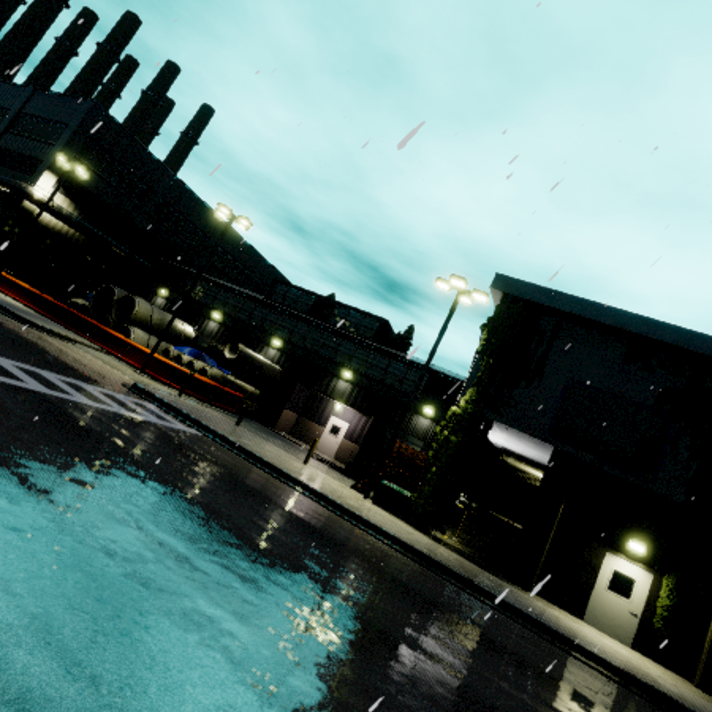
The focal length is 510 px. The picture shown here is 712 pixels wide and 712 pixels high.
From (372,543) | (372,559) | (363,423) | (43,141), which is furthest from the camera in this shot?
(43,141)

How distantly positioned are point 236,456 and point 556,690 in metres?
11.4

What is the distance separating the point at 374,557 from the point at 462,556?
704 centimetres

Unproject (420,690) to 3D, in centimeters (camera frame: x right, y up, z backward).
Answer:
(84, -425, -683)

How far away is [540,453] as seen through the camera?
891 inches

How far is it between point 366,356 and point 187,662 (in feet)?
93.9

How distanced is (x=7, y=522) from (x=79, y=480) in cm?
241

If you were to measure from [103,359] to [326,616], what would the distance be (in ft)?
72.7

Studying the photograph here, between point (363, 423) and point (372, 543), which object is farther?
point (363, 423)

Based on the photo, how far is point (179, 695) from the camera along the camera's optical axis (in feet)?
14.8

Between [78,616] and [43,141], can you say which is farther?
[43,141]

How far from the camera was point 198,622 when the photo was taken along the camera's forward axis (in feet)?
19.0

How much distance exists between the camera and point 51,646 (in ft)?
14.2

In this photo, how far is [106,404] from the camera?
15410 mm

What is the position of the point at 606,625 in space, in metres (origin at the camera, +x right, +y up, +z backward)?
(8.29, -8.82, -17.14)

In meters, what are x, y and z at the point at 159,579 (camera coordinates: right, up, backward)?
(-2.30, -2.61, -6.30)

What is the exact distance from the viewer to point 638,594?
1705cm

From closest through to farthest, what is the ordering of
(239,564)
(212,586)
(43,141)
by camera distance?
(212,586), (239,564), (43,141)

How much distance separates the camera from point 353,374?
33179 millimetres

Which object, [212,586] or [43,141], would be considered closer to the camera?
[212,586]

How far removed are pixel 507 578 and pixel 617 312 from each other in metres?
10.4

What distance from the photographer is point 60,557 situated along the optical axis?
571cm

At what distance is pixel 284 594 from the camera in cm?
776
